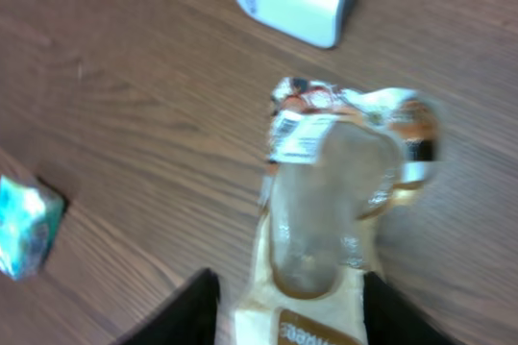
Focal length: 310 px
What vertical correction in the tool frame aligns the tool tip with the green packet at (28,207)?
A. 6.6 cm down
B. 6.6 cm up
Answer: A
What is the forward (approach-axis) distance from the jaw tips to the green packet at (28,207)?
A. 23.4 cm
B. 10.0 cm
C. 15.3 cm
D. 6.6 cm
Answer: C
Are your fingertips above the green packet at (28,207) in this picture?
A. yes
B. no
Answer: B
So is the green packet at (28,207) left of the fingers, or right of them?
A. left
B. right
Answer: A
